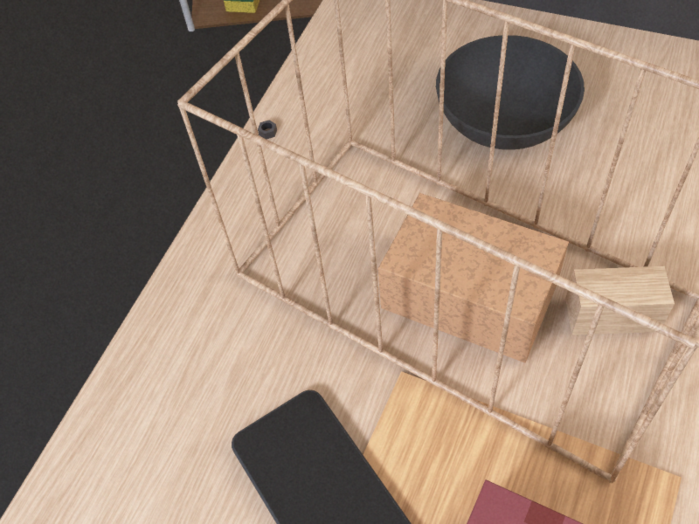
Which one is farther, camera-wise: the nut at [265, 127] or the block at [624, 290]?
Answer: nut
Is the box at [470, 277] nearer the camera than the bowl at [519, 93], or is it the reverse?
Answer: box
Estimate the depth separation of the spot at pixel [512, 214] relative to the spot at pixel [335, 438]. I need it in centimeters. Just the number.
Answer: 10.6
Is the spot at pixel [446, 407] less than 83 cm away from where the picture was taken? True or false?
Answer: True
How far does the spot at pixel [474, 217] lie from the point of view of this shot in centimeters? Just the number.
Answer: 61.6
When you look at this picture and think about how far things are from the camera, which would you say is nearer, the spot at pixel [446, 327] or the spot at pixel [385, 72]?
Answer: spot at pixel [446, 327]
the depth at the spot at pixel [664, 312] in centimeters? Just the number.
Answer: 59.1
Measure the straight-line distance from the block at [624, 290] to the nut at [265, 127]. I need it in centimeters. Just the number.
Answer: 37.1
